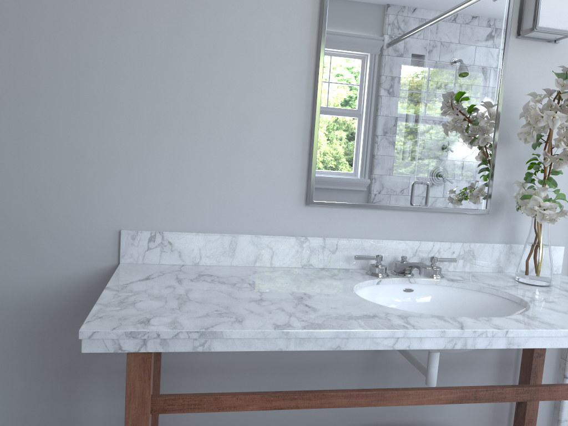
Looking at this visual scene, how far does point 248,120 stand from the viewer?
1646 millimetres

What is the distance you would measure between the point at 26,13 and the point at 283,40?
789mm

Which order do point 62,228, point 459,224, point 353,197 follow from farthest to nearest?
point 459,224 → point 353,197 → point 62,228

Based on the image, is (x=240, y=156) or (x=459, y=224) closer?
(x=240, y=156)

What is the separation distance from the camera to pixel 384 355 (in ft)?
6.06

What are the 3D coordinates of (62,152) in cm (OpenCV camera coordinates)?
(-70, -19, 155)

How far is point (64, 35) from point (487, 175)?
4.95ft

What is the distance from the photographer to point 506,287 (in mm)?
1636

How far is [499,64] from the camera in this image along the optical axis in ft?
5.79

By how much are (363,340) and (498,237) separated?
101cm

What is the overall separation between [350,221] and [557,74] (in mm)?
796

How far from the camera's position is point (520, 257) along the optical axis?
1.74m

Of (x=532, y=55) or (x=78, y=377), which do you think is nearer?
(x=78, y=377)

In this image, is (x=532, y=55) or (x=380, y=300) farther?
(x=532, y=55)

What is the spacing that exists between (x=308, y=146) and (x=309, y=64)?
273mm

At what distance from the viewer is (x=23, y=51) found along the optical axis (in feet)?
4.90

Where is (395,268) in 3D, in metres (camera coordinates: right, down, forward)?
(0.39, 0.19, 1.73)

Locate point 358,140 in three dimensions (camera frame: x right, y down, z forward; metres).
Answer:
(0.26, -0.25, 1.70)

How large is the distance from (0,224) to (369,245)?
1217 mm

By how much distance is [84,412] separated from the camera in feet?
5.44

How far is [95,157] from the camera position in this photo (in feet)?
5.14

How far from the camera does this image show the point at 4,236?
1545mm

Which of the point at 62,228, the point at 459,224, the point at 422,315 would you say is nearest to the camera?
the point at 422,315
